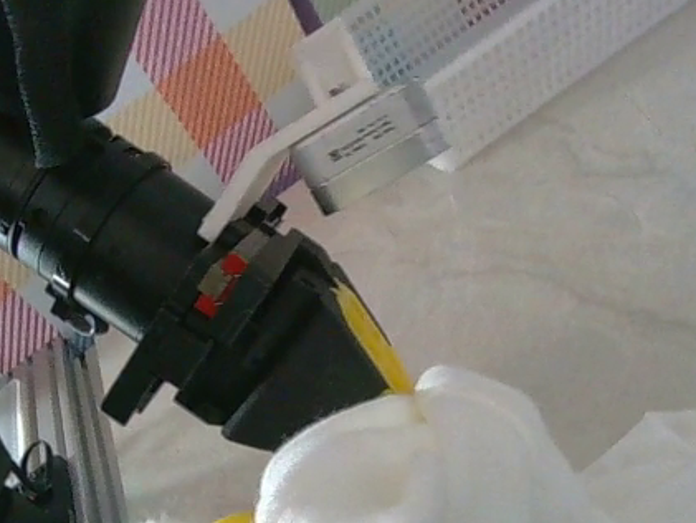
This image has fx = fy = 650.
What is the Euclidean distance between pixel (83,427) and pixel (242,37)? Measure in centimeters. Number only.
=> 43.2
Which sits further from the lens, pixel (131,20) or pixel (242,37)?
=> pixel (242,37)
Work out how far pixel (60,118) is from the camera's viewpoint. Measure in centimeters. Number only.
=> 18.1
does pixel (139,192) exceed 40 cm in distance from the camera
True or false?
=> false
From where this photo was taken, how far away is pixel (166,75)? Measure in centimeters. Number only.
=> 67.7
